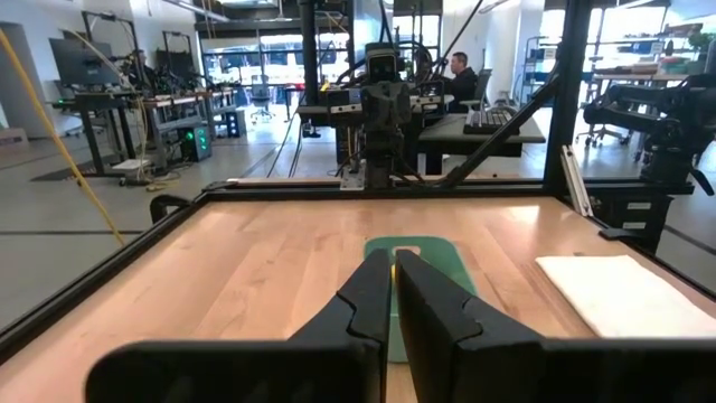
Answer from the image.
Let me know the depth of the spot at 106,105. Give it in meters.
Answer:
3.6
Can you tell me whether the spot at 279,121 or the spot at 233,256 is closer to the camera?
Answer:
spot at 233,256
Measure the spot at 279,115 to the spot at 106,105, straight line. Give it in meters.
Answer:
2.0
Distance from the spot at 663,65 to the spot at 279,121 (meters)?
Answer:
4.3
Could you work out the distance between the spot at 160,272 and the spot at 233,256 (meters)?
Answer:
0.1
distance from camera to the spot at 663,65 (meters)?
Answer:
3.2
